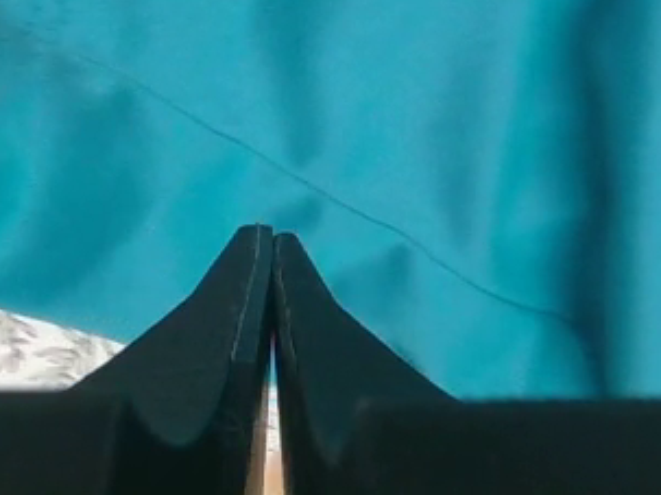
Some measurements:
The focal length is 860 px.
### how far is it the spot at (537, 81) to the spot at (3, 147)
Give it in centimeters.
15.6 centimeters.

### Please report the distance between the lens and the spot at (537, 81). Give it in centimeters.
25.9 centimeters.

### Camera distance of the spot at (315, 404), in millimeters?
77 millimeters.

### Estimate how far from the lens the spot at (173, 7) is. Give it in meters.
0.197 meters.

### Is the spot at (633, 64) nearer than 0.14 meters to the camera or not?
No.

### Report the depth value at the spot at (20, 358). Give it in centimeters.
23.5 centimeters.

